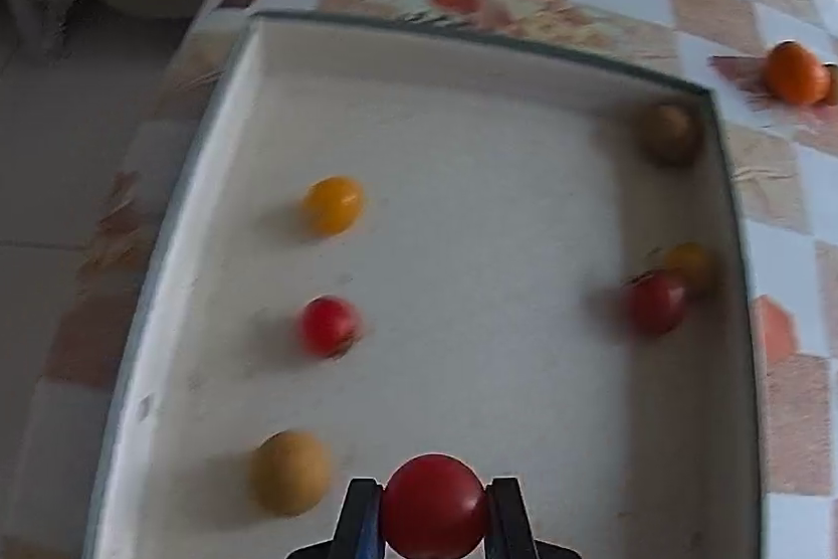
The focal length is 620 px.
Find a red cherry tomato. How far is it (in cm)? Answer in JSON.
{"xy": [434, 509], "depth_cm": 10.8}
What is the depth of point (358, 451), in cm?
20.4
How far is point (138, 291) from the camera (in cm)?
22.2
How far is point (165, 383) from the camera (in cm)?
20.6
